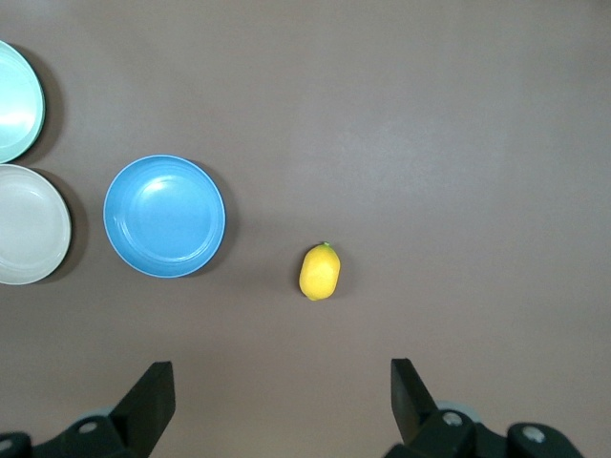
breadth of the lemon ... 5.7 centimetres
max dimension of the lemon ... 9.2 centimetres
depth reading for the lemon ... 55.5 centimetres
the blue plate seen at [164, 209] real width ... 20.1 centimetres
